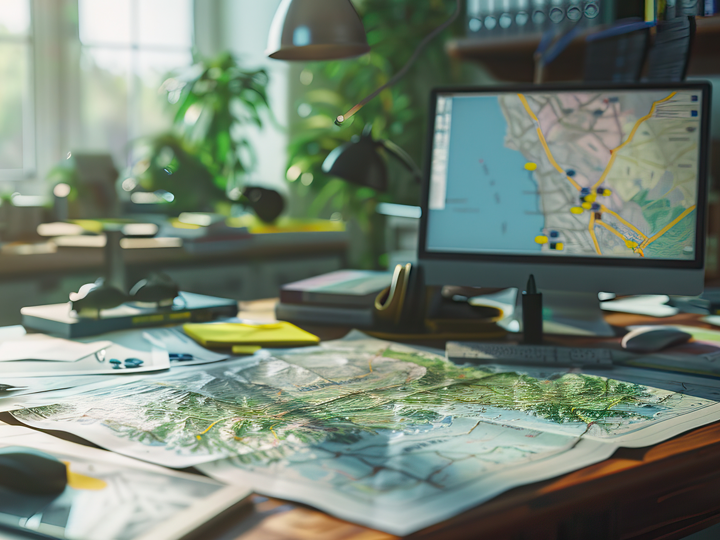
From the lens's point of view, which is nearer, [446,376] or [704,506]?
[704,506]

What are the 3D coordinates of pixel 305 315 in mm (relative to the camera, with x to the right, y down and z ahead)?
(-102, 84, 1308)

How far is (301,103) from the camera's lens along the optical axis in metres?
3.71

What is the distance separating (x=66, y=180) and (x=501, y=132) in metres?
1.99

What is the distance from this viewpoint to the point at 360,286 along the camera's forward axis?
1347mm

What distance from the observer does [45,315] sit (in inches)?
46.5

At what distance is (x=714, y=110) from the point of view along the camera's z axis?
8.45ft

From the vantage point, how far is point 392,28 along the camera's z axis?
3.22m

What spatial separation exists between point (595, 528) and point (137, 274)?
1963 millimetres

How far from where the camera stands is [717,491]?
2.23 feet

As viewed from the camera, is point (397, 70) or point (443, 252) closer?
point (443, 252)

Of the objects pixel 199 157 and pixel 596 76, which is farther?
pixel 199 157

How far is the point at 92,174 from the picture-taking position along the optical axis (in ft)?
8.73

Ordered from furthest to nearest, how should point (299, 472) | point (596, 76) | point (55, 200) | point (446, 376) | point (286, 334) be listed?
point (55, 200)
point (596, 76)
point (286, 334)
point (446, 376)
point (299, 472)

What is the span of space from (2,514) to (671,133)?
1.07 meters

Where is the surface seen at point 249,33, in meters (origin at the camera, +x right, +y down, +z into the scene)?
(-0.59, -1.27, 3.76)

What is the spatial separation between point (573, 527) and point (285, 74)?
3461 millimetres

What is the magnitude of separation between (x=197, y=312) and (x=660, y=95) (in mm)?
876

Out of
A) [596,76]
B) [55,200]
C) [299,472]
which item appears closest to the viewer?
[299,472]

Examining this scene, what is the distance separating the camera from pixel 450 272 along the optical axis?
48.1 inches

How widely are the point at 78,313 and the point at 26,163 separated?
2.36 meters

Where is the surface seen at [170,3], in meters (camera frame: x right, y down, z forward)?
(-1.00, -1.40, 3.69)

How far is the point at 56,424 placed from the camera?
708 millimetres
